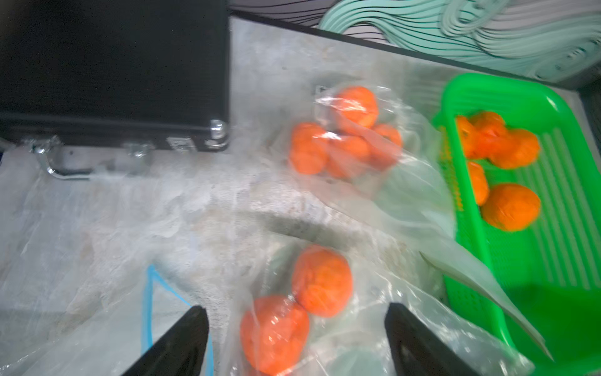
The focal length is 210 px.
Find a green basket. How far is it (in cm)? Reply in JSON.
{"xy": [543, 261], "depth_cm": 36.9}
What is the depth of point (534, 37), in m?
0.445
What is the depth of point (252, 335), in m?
0.225
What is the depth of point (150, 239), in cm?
25.9
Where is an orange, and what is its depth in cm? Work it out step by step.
Location: (274, 325)
Edge pixels: (240, 322), (304, 346)
Size in the image = sqrt((304 - 240)**2 + (346 - 322)**2) = 68 px
Physical size ~ 7.6 cm
Depth = focal length * physical size / size in the image = 210 * 7.6 / 68 = 23.5 cm
